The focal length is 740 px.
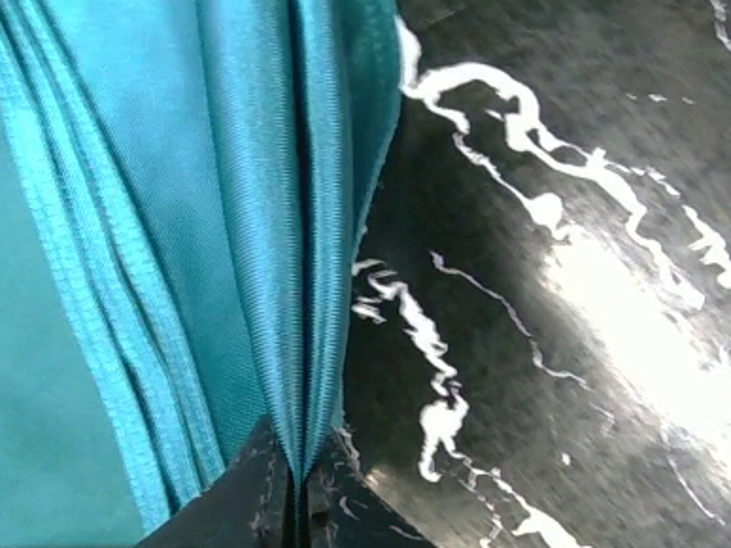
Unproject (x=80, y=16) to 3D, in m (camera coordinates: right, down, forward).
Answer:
(-0.070, -0.063, 0.181)

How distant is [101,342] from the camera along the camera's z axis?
0.604ft

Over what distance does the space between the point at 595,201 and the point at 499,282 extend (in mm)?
28

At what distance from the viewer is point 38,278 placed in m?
0.190

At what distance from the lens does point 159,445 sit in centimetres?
18.6

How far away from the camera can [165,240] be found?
0.601 ft

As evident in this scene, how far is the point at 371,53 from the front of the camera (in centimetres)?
17.1

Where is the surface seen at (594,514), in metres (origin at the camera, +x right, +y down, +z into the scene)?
(0.056, 0.059, 0.179)

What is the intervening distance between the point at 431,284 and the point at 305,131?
5.2cm

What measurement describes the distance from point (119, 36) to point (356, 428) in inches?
4.42

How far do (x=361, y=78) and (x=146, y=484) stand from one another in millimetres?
116

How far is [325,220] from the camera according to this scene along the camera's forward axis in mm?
146

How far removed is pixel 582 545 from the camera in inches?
7.11

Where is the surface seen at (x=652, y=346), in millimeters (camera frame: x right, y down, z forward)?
(66, 17, 174)

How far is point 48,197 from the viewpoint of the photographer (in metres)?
0.184

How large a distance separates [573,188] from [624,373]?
4.5 centimetres

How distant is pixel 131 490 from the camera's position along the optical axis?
0.191 m

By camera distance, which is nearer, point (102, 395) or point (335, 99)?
point (335, 99)

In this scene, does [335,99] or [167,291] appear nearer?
[335,99]

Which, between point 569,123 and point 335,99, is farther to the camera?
point 569,123
